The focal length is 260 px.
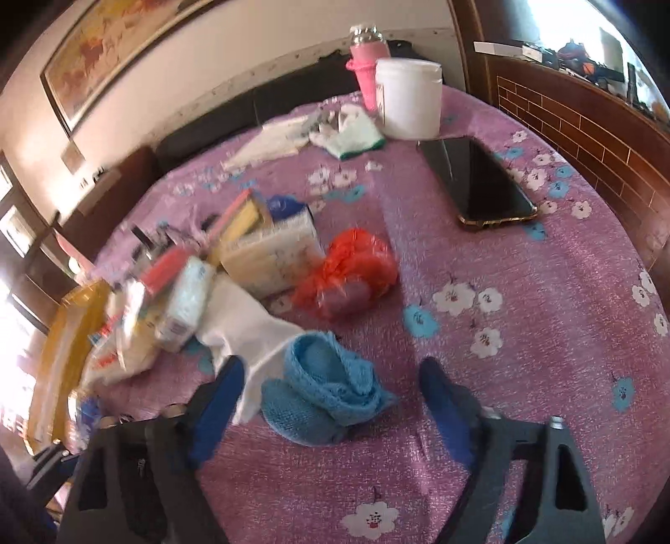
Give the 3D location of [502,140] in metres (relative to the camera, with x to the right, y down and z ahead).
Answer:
(0.196, -0.170, 0.209)

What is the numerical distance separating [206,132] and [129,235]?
120.5cm

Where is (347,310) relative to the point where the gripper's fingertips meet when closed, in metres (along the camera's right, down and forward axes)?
(0.008, -0.025, 0.013)

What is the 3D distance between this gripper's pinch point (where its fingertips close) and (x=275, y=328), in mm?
36

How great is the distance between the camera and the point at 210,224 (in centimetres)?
26.8

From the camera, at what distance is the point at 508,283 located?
0.14m

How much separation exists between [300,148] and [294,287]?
28.8 cm

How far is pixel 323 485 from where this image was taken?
0.346 feet

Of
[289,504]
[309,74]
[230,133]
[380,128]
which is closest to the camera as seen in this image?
[289,504]

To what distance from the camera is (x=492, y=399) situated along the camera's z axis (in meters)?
0.11

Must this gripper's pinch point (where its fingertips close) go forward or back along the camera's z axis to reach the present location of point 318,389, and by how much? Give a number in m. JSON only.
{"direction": "back", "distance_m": 0.035}

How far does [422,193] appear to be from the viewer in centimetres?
21.6

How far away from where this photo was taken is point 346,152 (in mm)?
279

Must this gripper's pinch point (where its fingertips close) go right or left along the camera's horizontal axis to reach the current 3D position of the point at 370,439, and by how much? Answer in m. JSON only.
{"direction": "right", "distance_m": 0.020}

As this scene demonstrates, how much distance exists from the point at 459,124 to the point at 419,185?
0.15 m

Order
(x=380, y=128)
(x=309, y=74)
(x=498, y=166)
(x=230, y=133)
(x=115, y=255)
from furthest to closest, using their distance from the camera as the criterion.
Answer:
(x=230, y=133) → (x=309, y=74) → (x=115, y=255) → (x=380, y=128) → (x=498, y=166)

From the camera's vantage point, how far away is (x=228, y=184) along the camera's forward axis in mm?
375

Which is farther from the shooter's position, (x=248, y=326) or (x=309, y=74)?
(x=309, y=74)

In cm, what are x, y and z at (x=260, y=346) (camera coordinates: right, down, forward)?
(-4.0, 3.3, 13.9)

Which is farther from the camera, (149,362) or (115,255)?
(115,255)

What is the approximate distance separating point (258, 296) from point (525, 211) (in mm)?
227

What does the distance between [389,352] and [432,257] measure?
0.08 metres

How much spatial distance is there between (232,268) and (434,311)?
13.6cm

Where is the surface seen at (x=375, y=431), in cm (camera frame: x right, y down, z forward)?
(2.3, 7.4, 11.7)

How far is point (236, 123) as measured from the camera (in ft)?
4.02

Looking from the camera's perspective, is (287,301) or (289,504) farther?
(287,301)

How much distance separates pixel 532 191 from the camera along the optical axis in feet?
0.57
